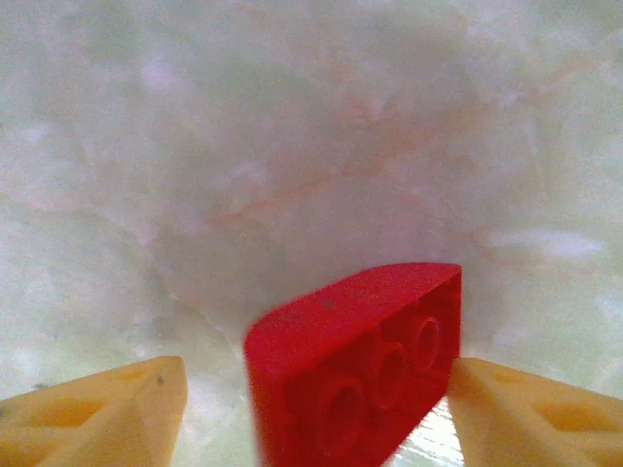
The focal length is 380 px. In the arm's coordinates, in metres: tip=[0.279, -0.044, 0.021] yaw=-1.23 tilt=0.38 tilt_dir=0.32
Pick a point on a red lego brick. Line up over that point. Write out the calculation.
Red lego brick: pixel (347, 350)
Spot straight below the gripper: (315, 352)
Gap right in the image ~ 0.005 m
Gap up in the image ~ 0.012 m
Image right, in the arm's axes = (cos(yaw), sin(yaw)) = (cos(-1.23), sin(-1.23)) = (0.334, -0.942)
Image up, in the arm's axes = (-sin(yaw), cos(yaw)) = (0.942, 0.334)
Move = gap right * image right + gap up * image up = 0.005 * (0.334, -0.942) + 0.012 * (0.942, 0.334) = (0.013, -0.001) m
Target = tip + move = (0.279, -0.044) + (0.013, -0.001) = (0.292, -0.045) m
Length of the move = sqrt(0.013**2 + (-0.001)**2) = 0.013 m
Lined up before moving (within 0.02 m)? 0.013 < 0.02, so yes
